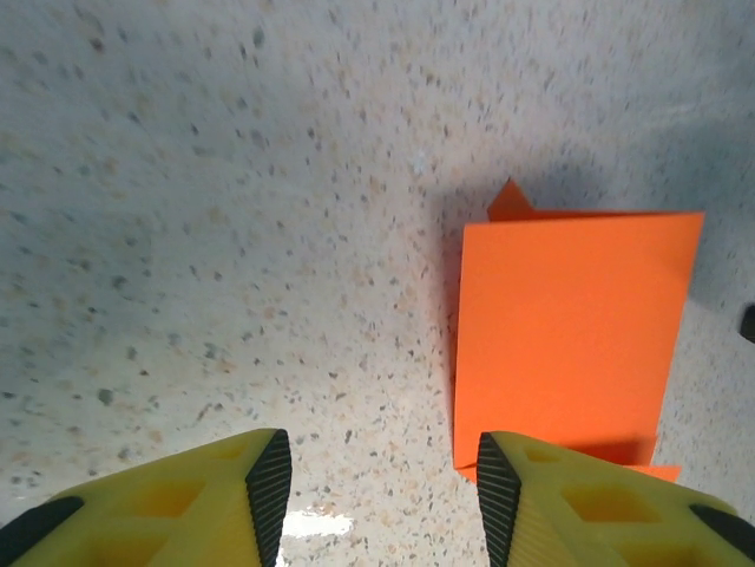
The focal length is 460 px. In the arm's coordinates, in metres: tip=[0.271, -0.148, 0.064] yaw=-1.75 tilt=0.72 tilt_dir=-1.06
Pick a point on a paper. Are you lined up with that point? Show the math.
Paper: pixel (573, 331)
Where the gripper would land if lowered straight down: (282, 390)
Offset right in the picture ~ 0.101 m
Offset up in the picture ~ 0.013 m
Picture right, in the arm's axes = (cos(yaw), sin(yaw)) = (cos(-1.75), sin(-1.75)) = (-0.178, -0.984)
Picture up, in the arm's axes = (-sin(yaw), cos(yaw)) = (0.984, -0.178)
Move = offset right * picture right + offset up * picture up = 0.101 * (-0.178, -0.984) + 0.013 * (0.984, -0.178) = (-0.005, -0.102) m
Target = tip + move = (0.271, -0.148) + (-0.005, -0.102) = (0.266, -0.250) m
Length of the move = sqrt((-0.005)**2 + (-0.102)**2) = 0.102 m
Lined up (within 0.02 m)? 0.102 >= 0.02, so no
